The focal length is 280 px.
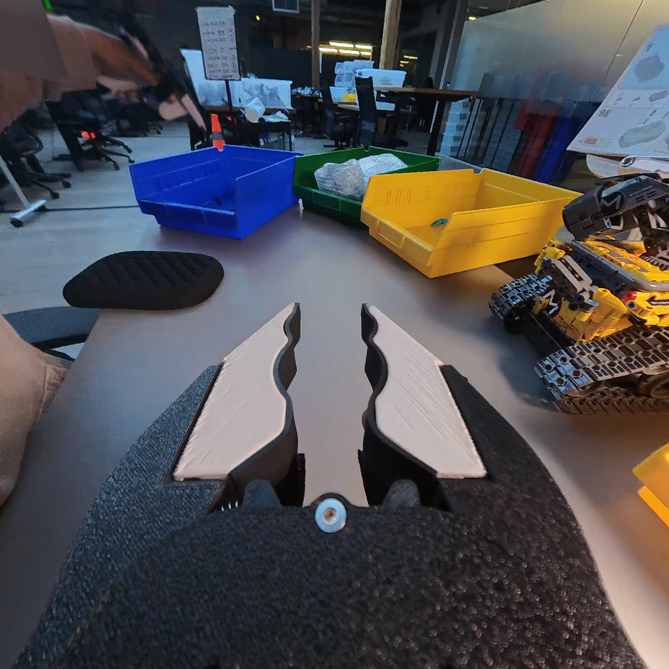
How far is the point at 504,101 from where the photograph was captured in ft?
14.080

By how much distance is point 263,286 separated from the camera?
0.398m

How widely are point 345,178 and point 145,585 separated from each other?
1.987ft

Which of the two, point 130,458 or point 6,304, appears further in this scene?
point 6,304

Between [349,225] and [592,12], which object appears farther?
[592,12]

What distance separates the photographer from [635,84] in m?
0.337

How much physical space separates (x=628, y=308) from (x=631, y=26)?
15.765 feet

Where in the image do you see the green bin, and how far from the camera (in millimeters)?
[325,202], 586 millimeters

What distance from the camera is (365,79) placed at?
9.466 ft

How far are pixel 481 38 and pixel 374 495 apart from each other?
260.50 inches

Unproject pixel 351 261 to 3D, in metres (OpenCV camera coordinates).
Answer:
(0.029, -0.122, 0.468)

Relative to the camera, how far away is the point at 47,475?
0.197m

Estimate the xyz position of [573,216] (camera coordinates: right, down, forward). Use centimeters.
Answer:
(21.5, -10.6, 25.3)

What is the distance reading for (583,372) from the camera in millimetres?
223

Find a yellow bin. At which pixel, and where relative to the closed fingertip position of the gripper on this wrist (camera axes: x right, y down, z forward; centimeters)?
(470, 224), offset (18.5, -13.5, 22.9)

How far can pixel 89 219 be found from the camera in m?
2.342

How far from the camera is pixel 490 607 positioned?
4.1cm

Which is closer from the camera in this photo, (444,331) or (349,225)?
(444,331)

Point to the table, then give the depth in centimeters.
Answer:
[325,260], 46.5 centimeters

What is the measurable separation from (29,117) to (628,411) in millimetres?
6242

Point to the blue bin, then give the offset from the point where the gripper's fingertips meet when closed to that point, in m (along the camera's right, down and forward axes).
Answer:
[217, 188], offset (-0.278, -0.333, 0.514)
